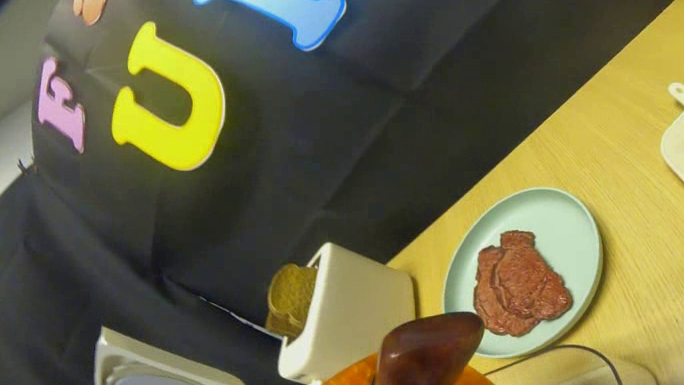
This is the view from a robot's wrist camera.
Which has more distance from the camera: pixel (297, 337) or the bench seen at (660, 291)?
pixel (297, 337)

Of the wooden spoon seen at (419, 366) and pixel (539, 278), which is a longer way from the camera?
pixel (539, 278)

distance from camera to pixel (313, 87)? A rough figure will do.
0.49 m

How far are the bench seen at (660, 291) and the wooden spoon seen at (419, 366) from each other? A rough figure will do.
0.24 m

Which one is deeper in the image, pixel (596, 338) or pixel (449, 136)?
pixel (449, 136)

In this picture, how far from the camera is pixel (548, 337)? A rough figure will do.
0.21 m

